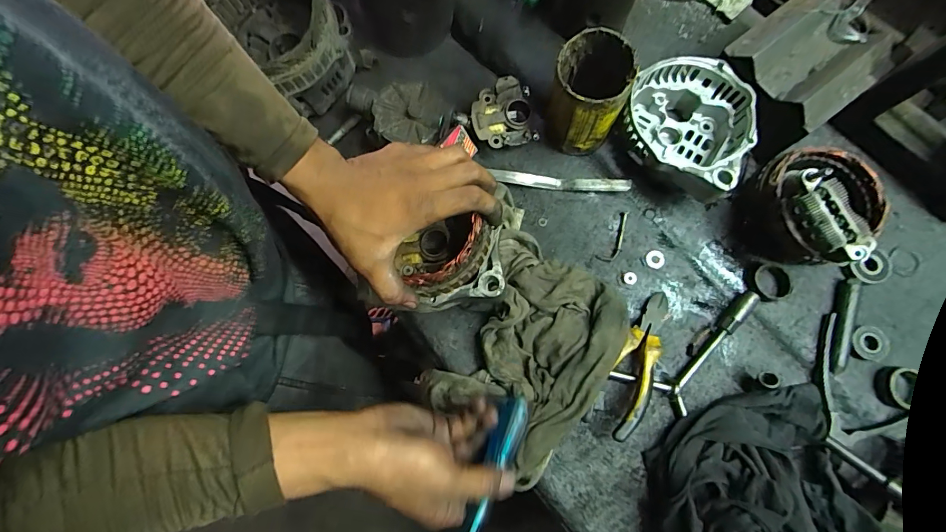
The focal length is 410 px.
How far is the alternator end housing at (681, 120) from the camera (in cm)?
44.0
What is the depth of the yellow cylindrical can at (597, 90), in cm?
43.3
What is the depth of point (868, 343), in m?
0.409
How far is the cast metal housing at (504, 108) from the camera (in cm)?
47.8
